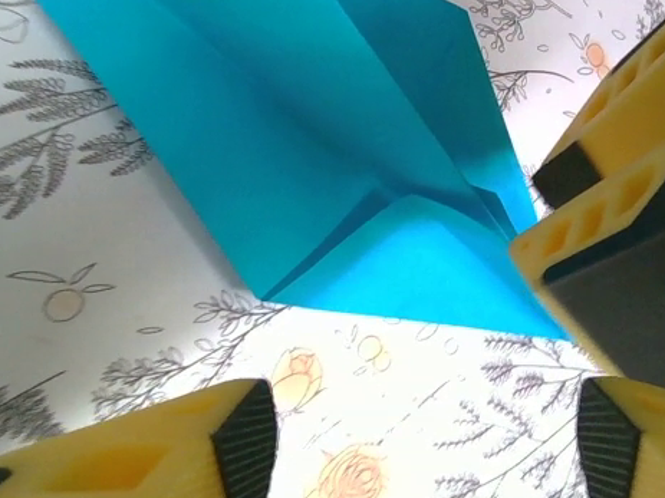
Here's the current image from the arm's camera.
Input: What up/down adjustment of the end effector, in its own frame, centers it on the paper plane near (x=296, y=127)? Use a full sentence.
Output: On the wrist cam picture, the paper plane near (x=296, y=127) is away from where the fingers aim, vertically, by 1.7 cm up.
Input: Does the paper plane near (x=296, y=127) lie on the left-hand or right-hand side of the gripper? Use a full sentence.
Output: Measured against the claw, the paper plane near (x=296, y=127) lies left.
Input: Find the distance between the paper plane near (x=296, y=127) and the camera. Tell me briefly.
Output: The paper plane near (x=296, y=127) sits 17.2 cm from the camera.
